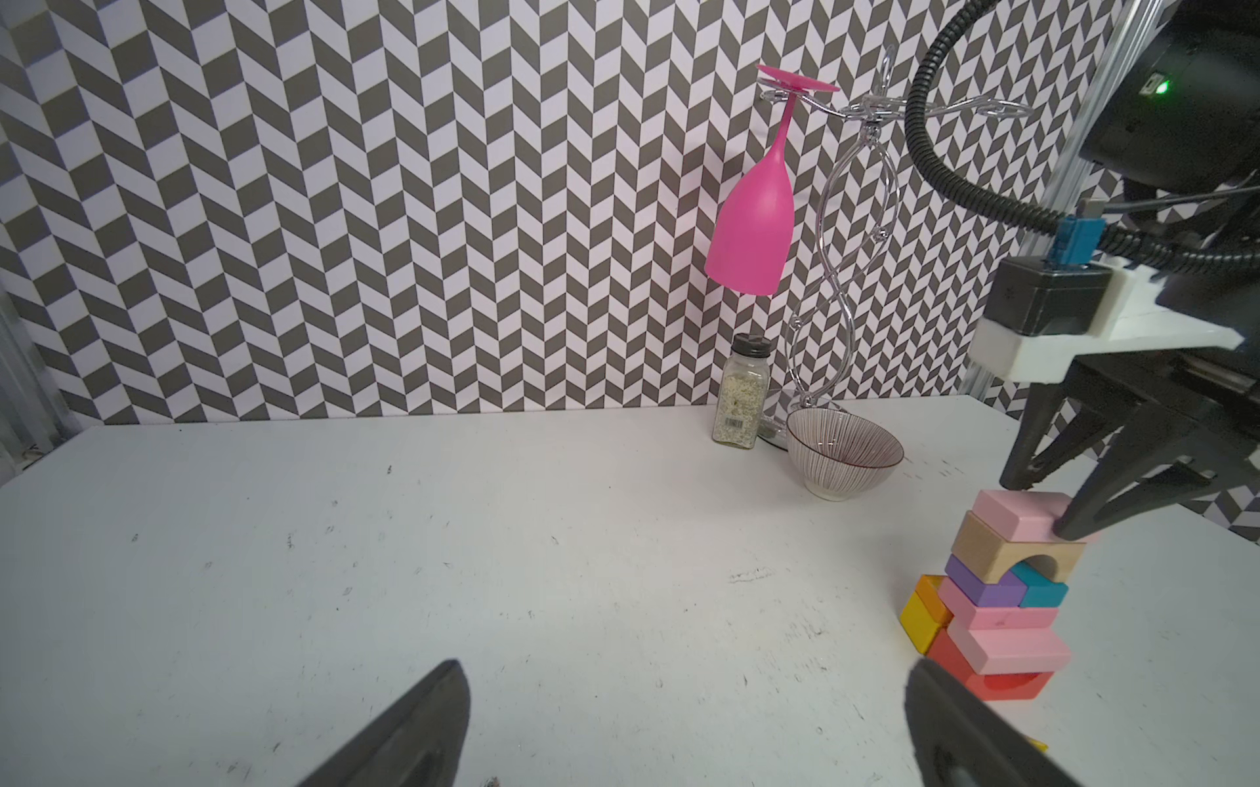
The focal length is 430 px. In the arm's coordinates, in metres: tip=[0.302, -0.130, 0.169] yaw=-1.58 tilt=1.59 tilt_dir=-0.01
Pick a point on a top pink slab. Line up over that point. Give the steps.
Top pink slab: pixel (1019, 513)
Where the gripper would land: below the image
Gap right in the image: about 0.198 m
Gap up in the image: about 0.140 m
Image right, in the arm's axes = (cos(yaw), sin(yaw)) = (cos(-1.58), sin(-1.58)) = (-0.009, -1.000)
Image up, in the arm's axes = (-sin(yaw), cos(yaw)) = (1.000, -0.009)
Move = gap right * image right + gap up * image up = 0.198 * (-0.009, -1.000) + 0.140 * (1.000, -0.009) = (0.138, -0.199) m
New position = tip + move = (0.302, -0.130) + (0.138, -0.199) = (0.440, -0.329) m
Length of the move = sqrt(0.138^2 + (-0.199)^2) = 0.242 m
Lined up before moving (within 0.02 m)? 0.242 >= 0.02, so no
